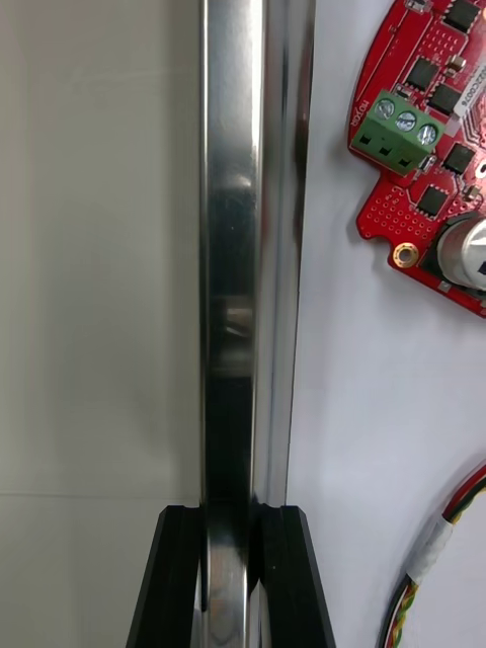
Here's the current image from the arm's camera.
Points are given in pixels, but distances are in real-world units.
Report the point-to-point distance between point (434, 395) and point (107, 23). Tell me briefly.
Answer: 12.5 centimetres
Please report the distance between the lens and point (337, 457). Answer in a sentence.
Answer: I'd say 11.7 centimetres.
From where this photo was taken, how far away is point (444, 256)? Tell me briefly.
Answer: Roughly 8.9 centimetres from the viewpoint.
Give an estimate of the distance between point (38, 602) and point (444, 256). Tell me briefly.
Answer: Approximately 16.3 centimetres.
Not the pixel distance, the real one: how far is point (337, 457) from point (145, 97)? Tell me briefly.
Answer: About 10.9 centimetres apart.
Give me the range from the camera to point (434, 395). Tell me briefly.
Answer: 11.2 centimetres or so.
When you look at this photo, can you tell me which of the two, point (145, 97) or point (38, 602), is positioned farther away from the camera that took it? Tell me briefly.
Answer: Point (38, 602).
How far is point (107, 23) from where the picture was taken? Tell me briefly.
Answer: Estimated at 9.1 centimetres.
